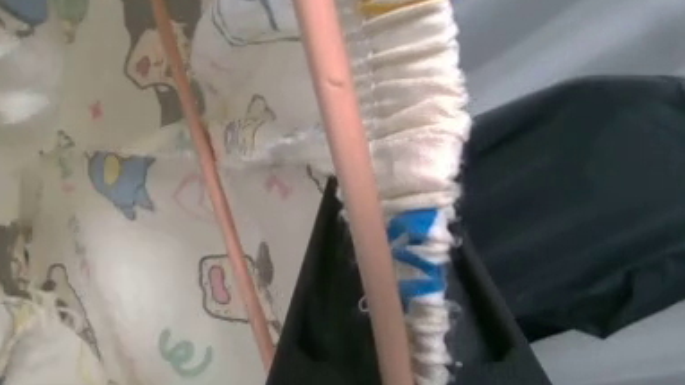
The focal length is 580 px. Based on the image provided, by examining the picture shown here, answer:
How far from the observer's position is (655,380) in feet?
3.445

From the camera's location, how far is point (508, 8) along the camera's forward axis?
1265 millimetres

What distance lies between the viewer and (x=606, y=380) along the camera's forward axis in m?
1.119

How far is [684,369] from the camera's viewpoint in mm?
1010

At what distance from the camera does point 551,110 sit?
1.520 ft

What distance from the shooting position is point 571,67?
1.163 meters

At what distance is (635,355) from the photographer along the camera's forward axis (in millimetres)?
1072

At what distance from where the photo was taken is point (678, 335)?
1007mm
